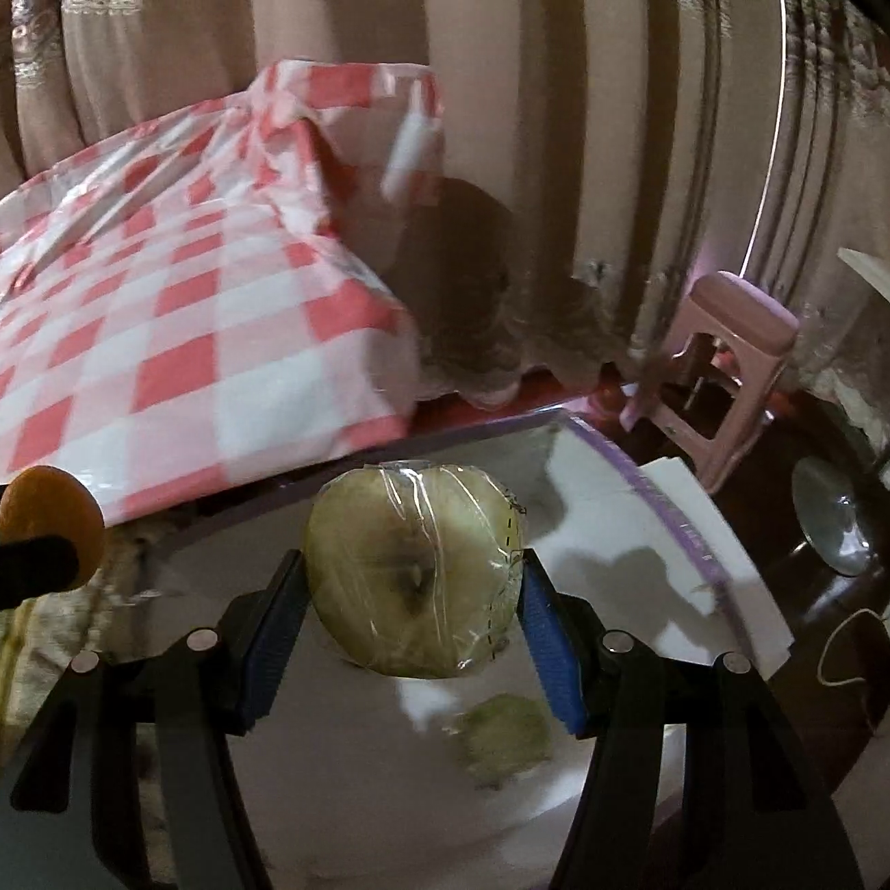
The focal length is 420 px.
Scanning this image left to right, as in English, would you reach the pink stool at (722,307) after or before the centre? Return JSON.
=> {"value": "after"}
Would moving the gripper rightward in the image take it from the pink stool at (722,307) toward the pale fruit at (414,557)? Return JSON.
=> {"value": "no"}
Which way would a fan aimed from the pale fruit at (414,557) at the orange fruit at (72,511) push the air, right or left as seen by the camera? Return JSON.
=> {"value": "left"}
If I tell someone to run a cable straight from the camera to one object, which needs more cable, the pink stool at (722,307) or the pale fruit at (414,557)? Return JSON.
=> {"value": "the pink stool"}
